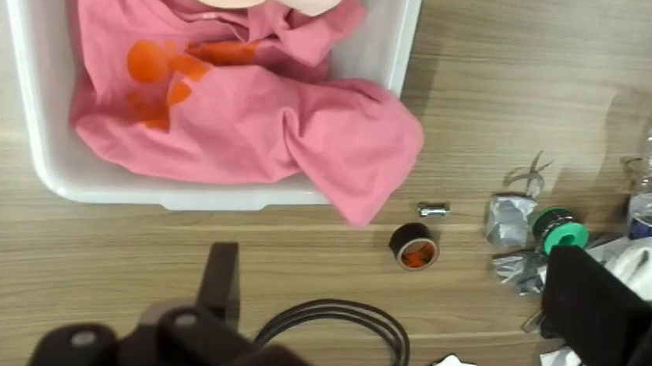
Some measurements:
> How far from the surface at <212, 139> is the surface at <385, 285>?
32 centimeters
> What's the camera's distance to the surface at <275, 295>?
65 centimeters
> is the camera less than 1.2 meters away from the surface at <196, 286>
Yes
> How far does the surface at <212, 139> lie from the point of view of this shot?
43 centimeters
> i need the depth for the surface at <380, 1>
42 centimeters
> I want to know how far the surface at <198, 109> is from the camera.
43 centimeters
